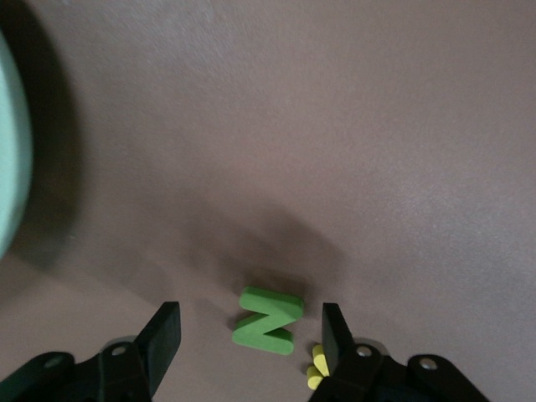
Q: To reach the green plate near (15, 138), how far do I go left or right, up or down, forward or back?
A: 0.089 m to the left / 0.091 m up / 0.032 m back
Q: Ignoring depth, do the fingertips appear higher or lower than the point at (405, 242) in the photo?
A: lower
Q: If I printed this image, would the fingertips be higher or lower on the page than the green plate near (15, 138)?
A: lower
